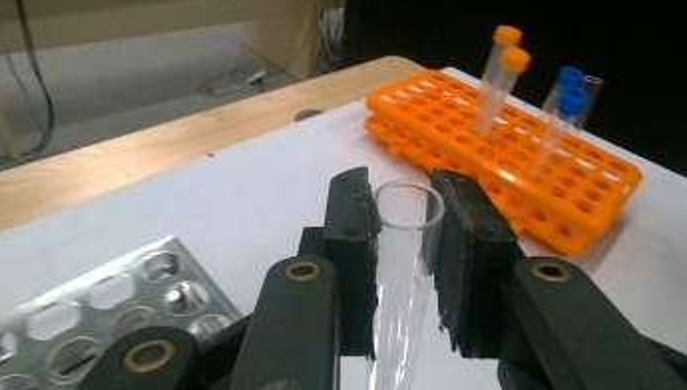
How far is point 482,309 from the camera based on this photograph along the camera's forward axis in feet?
0.27

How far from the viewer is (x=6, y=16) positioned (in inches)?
46.91

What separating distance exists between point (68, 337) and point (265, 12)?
170.9 centimetres

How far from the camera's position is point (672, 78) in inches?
34.60

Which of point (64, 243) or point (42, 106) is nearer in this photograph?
point (64, 243)

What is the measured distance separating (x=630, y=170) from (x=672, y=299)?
0.377 feet

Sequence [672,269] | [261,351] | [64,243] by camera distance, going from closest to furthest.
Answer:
[261,351] → [64,243] → [672,269]

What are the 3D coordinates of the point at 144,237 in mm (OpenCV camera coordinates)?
(-145, 31, 319)

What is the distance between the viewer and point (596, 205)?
0.33 metres

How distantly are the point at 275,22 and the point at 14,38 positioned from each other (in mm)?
1015

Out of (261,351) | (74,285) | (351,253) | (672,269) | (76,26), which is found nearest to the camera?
(261,351)

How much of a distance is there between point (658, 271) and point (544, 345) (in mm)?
380

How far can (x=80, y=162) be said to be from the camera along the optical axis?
1.336 feet

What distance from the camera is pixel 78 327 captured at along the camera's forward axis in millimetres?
182

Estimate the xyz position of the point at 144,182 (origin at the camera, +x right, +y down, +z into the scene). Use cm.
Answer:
(-16.7, -1.1, 36.7)

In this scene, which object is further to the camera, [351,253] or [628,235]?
[628,235]

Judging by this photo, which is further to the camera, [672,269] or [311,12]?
[311,12]

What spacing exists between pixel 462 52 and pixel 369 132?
98.9cm

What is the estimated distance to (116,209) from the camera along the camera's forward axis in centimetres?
33.8

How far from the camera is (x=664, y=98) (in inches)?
35.48

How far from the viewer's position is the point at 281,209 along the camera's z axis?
0.36m

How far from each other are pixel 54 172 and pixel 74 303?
0.838 ft

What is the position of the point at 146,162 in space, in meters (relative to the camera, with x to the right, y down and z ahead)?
(-0.188, -0.031, 0.418)
